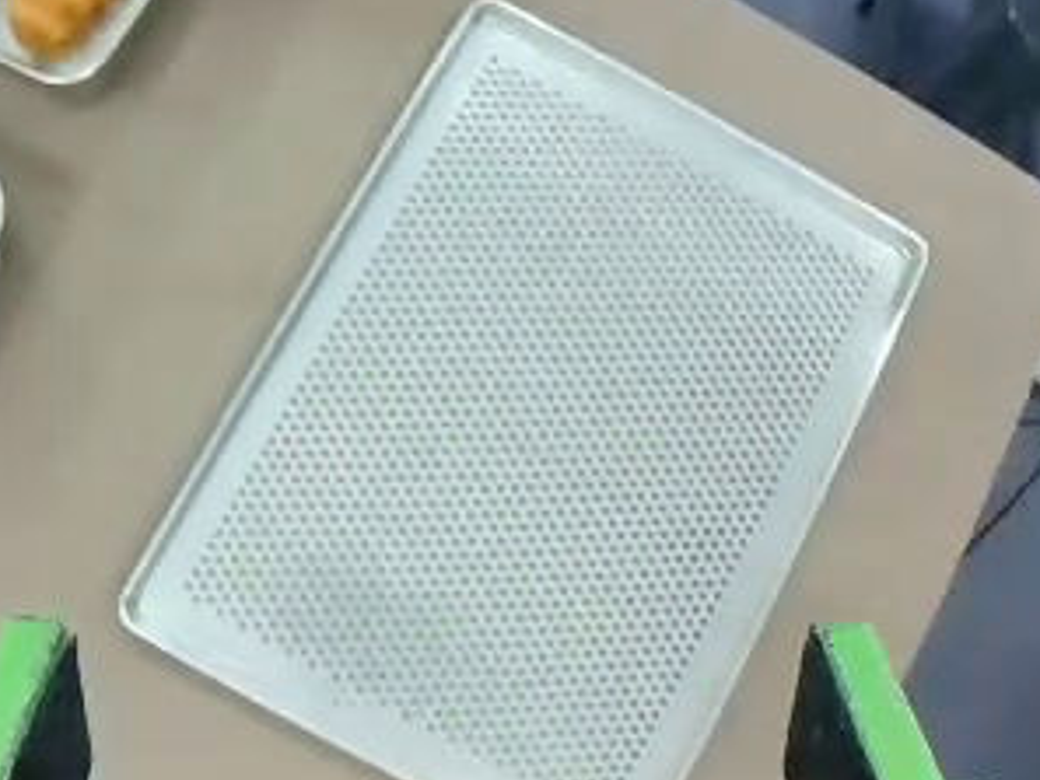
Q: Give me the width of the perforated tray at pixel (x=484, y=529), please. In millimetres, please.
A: It measures about 307 mm.
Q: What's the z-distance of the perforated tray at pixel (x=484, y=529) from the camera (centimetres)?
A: The depth is 66.6 cm.
